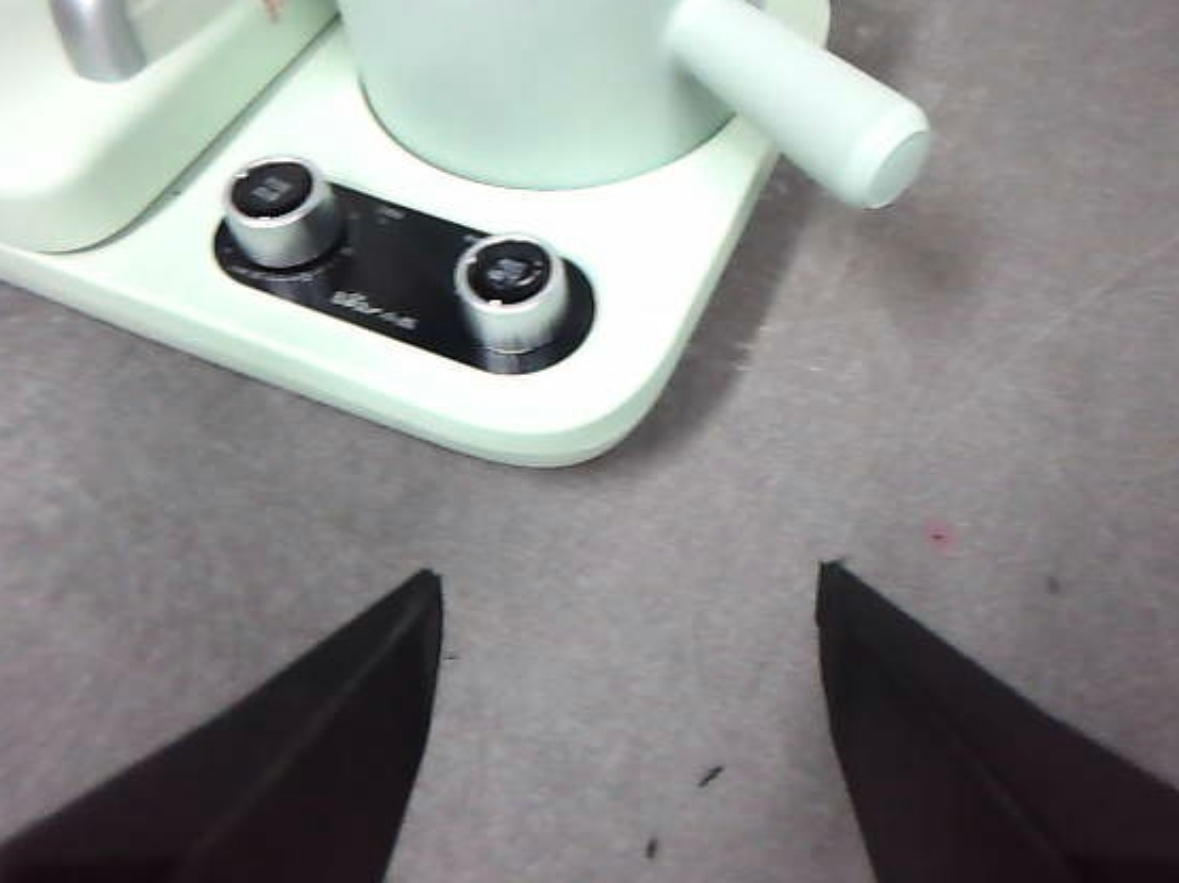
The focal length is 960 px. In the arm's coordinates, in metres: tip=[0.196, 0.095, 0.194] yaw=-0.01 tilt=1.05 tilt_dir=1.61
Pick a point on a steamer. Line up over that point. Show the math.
Steamer: at (545, 64)
Going straight down, the gripper lands: below the image
Offset right in the image ≈ -0.030 m
Offset up in the image ≈ 0.201 m
Image right, in the arm's axes = (cos(yaw), sin(yaw)) = (cos(-0.01), sin(-0.01)) = (1.000, -0.010)
Image up, in the arm's axes = (-sin(yaw), cos(yaw)) = (0.010, 1.000)
Move = offset right · image right + offset up · image up = -0.030 · (1.000, -0.010) + 0.201 · (0.010, 1.000) = (-0.028, 0.201) m
New position = tip + move = (0.196, 0.095) + (-0.028, 0.201) = (0.168, 0.296) m
Length of the move = √((-0.028)² + 0.201²) = 0.203 m
Lined up to begin with (within 0.02 m)? 0.203 ≥ 0.02, so no
